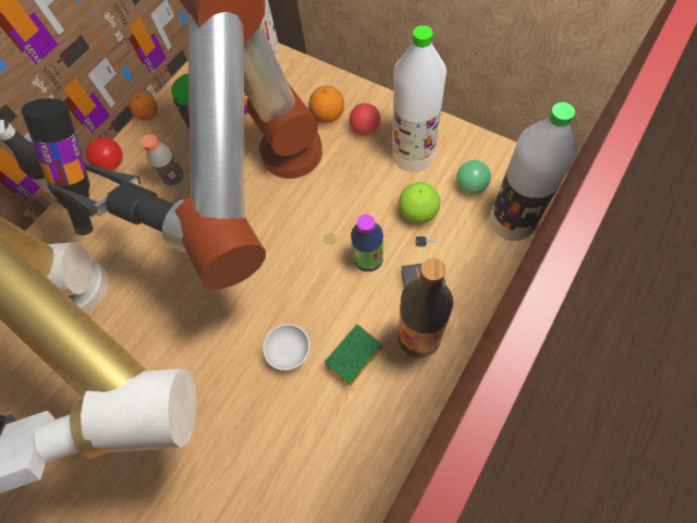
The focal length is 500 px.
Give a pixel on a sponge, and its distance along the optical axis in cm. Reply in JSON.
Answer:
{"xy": [353, 354], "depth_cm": 85.7}

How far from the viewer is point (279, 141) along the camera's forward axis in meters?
0.938

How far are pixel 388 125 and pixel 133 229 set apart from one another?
1.898ft

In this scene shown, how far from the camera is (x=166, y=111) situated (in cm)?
115.3

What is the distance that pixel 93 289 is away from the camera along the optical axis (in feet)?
3.077

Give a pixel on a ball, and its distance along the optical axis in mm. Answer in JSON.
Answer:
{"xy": [365, 119], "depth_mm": 1030}

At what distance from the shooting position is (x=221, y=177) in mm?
692

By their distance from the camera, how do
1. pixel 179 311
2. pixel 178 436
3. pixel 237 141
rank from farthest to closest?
pixel 179 311 → pixel 237 141 → pixel 178 436

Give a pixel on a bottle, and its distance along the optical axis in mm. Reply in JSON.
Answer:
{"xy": [163, 162], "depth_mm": 985}

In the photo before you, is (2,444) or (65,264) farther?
(65,264)

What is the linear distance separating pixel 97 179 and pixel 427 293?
80.8 cm

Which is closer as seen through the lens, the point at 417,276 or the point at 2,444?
the point at 2,444

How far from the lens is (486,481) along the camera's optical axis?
4.578 ft

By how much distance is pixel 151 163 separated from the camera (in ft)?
3.229

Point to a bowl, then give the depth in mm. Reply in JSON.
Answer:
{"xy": [286, 347], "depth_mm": 898}

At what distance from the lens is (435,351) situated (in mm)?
874

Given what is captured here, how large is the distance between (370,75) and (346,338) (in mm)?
1027

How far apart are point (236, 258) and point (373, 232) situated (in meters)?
0.249

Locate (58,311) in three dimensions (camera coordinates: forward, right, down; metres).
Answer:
(0.605, -0.350, 0.060)

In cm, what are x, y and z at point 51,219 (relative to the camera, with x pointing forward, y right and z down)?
(105.1, -62.2, -8.8)

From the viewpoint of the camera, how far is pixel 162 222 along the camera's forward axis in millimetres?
734
